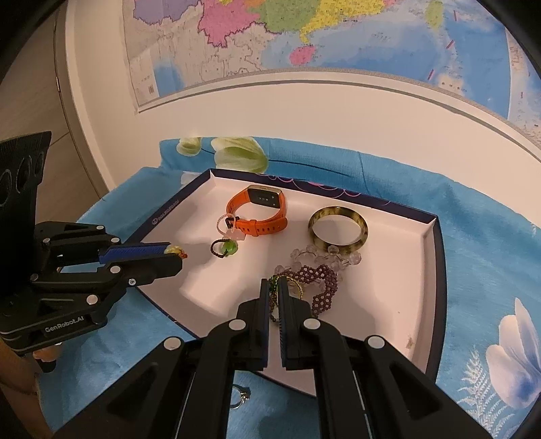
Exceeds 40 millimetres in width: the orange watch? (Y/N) Y.
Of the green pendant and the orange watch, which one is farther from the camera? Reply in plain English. Depth comparison of the orange watch and the green pendant: the farther is the orange watch.
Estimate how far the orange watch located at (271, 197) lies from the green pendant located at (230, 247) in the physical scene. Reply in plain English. The distance from the green pendant located at (230, 247) to the orange watch located at (271, 197) is 76 millimetres.
